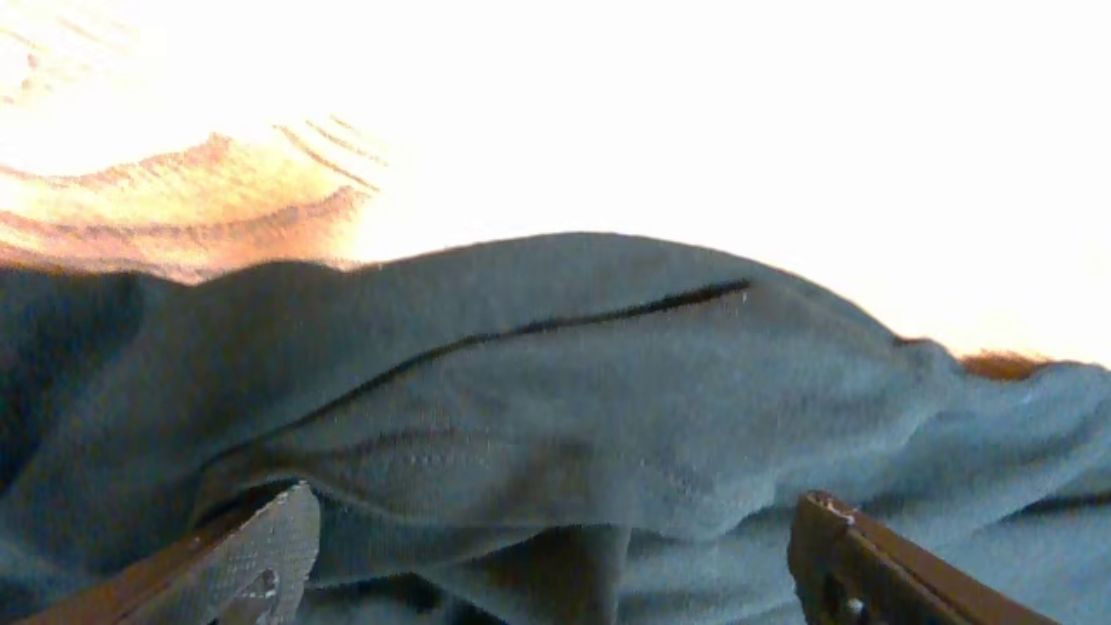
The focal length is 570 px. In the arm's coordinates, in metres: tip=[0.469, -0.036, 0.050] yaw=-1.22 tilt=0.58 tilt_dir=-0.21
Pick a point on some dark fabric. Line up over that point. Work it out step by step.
Dark fabric: pixel (561, 407)
Spot straight below the gripper: (501, 464)
Gap right in the image ≈ 0.014 m
Gap up in the image ≈ 0.012 m
Image right, in the arm's axes = (cos(yaw), sin(yaw)) = (cos(-1.22), sin(-1.22)) = (0.344, -0.939)
Image up, in the arm's axes = (-sin(yaw), cos(yaw)) = (0.939, 0.344)
Move = gap right × image right + gap up × image up = 0.014 × (0.344, -0.939) + 0.012 × (0.939, 0.344) = (0.016, -0.009) m
New position = tip + move = (0.469, -0.036) + (0.016, -0.009) = (0.485, -0.045) m
Length of the move = √(0.016² + (-0.009)²) = 0.018 m
Lined up to begin with (within 0.02 m)? 0.018 < 0.02, so yes
